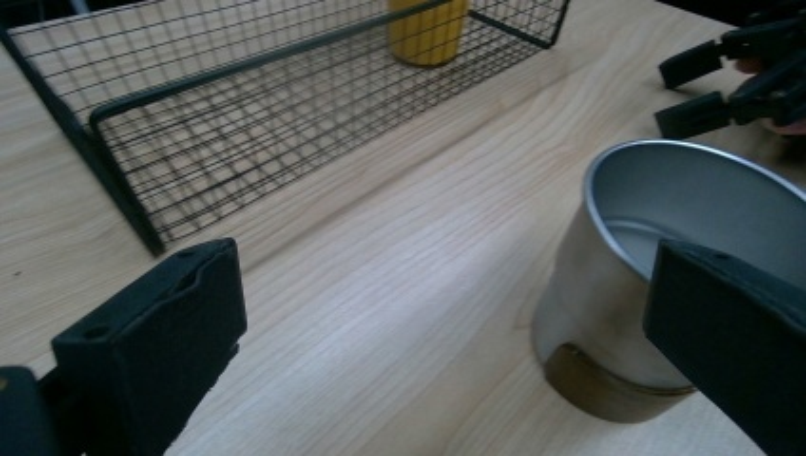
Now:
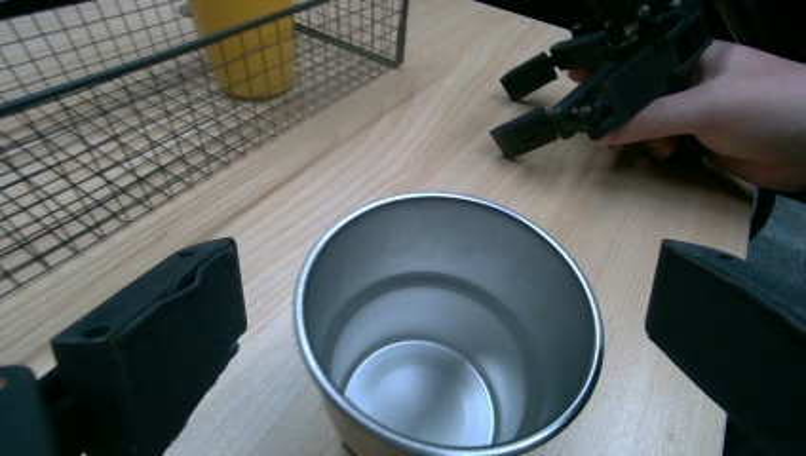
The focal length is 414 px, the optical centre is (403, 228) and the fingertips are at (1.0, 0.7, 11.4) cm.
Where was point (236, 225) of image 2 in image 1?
[424, 169]
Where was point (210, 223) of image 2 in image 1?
[400, 166]
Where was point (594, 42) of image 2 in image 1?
[780, 30]
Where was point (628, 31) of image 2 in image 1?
out of view
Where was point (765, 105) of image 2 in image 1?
out of view
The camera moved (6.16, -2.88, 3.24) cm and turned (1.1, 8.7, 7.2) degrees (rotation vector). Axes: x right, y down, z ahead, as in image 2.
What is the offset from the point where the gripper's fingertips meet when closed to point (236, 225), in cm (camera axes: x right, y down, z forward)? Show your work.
Same point in image 1: (424, 169)
Lens distortion: small
Without the rotation = (424, 169) rotated by (-1.1, -8.7, -7.2) degrees = (354, 179)
Shift in x = 354 - 236 = 118 px
Pixels from centre = 354 - 403 = -49 px
Depth = (focal length × move right - pixels from centre × move ahead) / shift = (414 × 6.16 - (-49) × 3.24) / 118 = (2550.24 - (-158.76)) / 118 = 2709 / 118 = 23.0 cm
Right of the camera = (x - centre x) × depth / focal length = (236 - 403) × 23.0 / 414 = -9.3 cm
Down from the camera = (y - centre y) × depth / focal length = (225 - 228) × 23.0 / 414 = -0.2 cm
From the fingertips = (right, down, depth) - fingertips = (-9.3, -0.2, 23.0) - (1.0, 0.7, 11.4) = (-10.3, -0.9, 11.6) cm
Between the fingers? no
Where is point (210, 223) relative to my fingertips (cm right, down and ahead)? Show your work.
Same point in image 1: (400, 166)
Lens distortion: small
Without the rotation = (400, 166) rotated by (-1.1, -8.7, -7.2) degrees = (329, 178)
Shift in x = 329 - 210 = 119 px
Pixels from centre = 329 - 403 = -74 px
Depth = (focal length × move right - pixels from centre × move ahead) / shift = (414 × 6.16 - (-74) × 3.24) / 119 = (2550.24 - (-239.76)) / 119 = 2790 / 119 = 23.4 cm
Right of the camera = (x - centre x) × depth / focal length = (210 - 403) × 23.4 / 414 = -10.9 cm
Down from the camera = (y - centre y) × depth / focal length = (223 - 228) × 23.4 / 414 = -0.3 cm
From the fingertips = (right, down, depth) - fingertips = (-10.9, -0.3, 23.4) - (1.0, 0.7, 11.4) = (-11.9, -1.0, 12.0) cm
Between the fingers? no
